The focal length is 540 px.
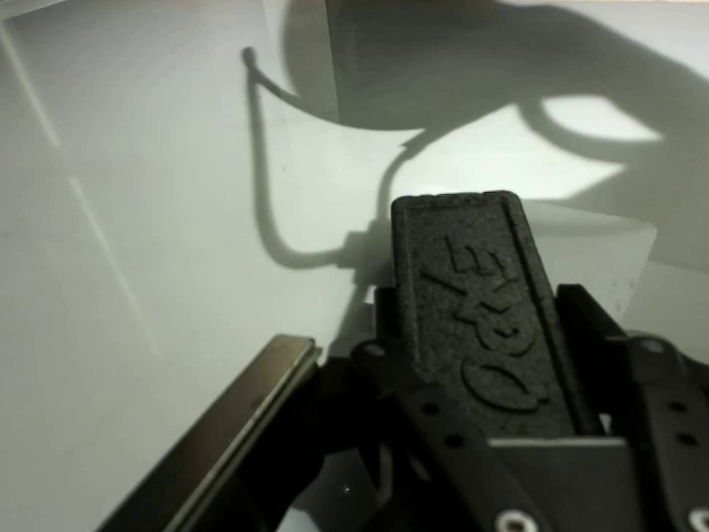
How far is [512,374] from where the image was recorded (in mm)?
132

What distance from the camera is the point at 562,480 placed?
0.280ft

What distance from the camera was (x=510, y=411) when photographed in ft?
0.41

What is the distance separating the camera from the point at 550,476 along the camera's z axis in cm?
8.7

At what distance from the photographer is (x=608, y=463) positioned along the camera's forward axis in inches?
3.47

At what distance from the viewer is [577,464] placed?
8.8cm
